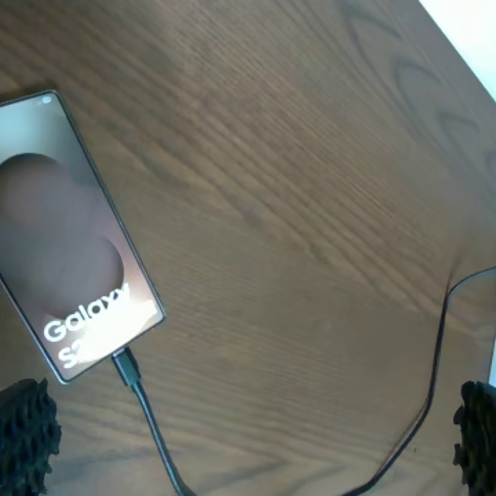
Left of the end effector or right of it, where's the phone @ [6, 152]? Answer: Horizontally, the phone @ [6, 152] is offset from the gripper to the left.
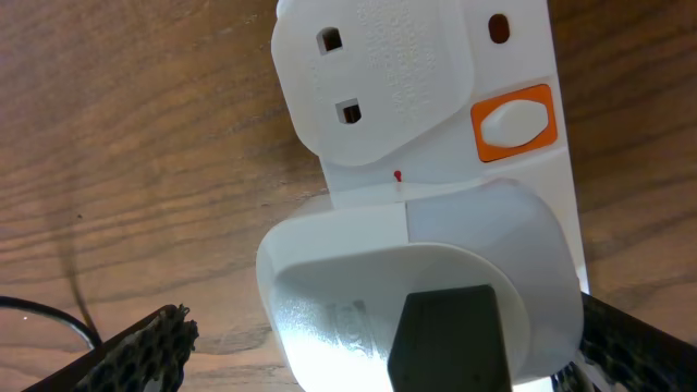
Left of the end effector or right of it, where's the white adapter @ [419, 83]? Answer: Horizontally, the white adapter @ [419, 83] is offset from the gripper to the right.
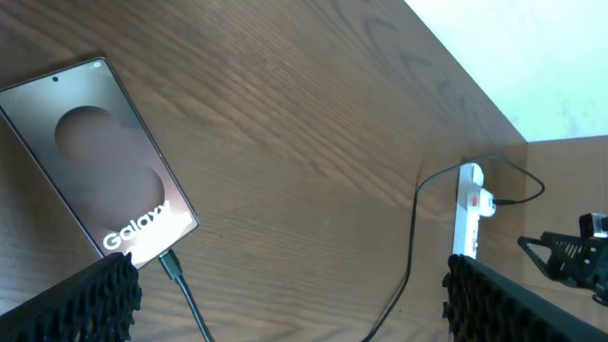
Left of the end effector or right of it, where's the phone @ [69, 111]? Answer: Horizontally, the phone @ [69, 111] is offset from the gripper to the left.
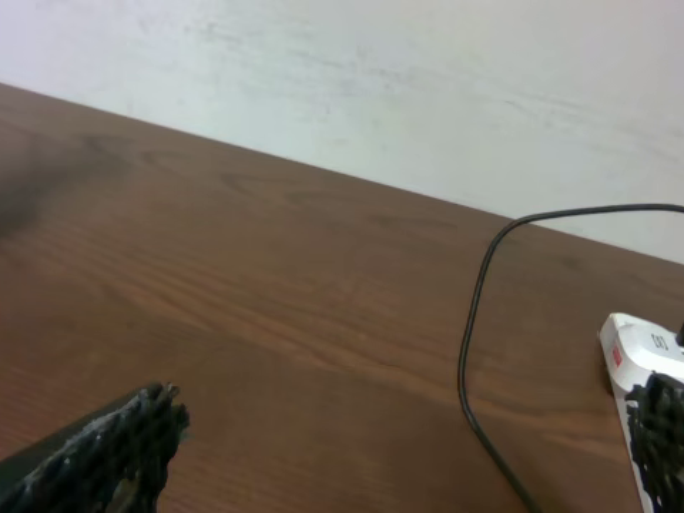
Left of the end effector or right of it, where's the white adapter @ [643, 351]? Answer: Horizontally, the white adapter @ [643, 351] is offset from the gripper to the right.
